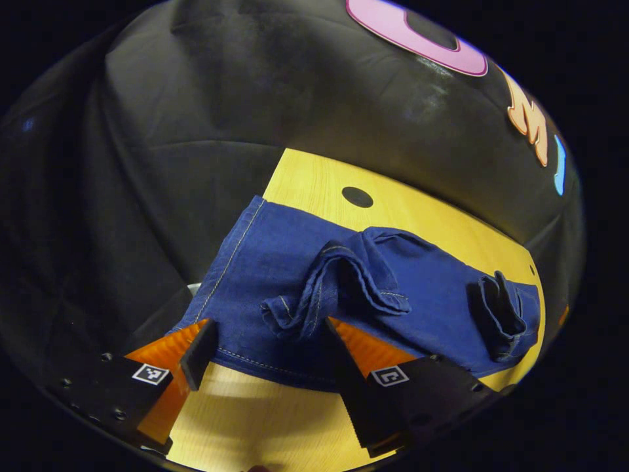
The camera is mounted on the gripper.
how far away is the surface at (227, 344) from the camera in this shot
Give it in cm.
12.2 cm
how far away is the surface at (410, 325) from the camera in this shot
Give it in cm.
16.8 cm
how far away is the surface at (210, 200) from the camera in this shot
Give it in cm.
43.4 cm
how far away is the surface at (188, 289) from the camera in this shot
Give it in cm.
60.6 cm
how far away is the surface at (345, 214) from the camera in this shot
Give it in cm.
27.1 cm
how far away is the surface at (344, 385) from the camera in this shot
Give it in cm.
8.9 cm
